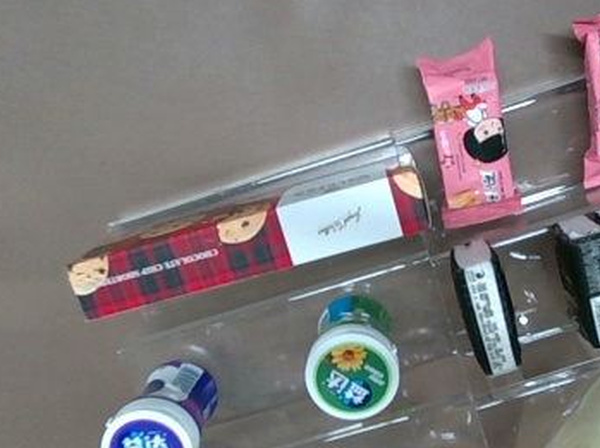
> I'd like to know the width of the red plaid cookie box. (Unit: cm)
4.7cm
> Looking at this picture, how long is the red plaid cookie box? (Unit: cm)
23.8cm
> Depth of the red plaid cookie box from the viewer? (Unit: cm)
42.1cm
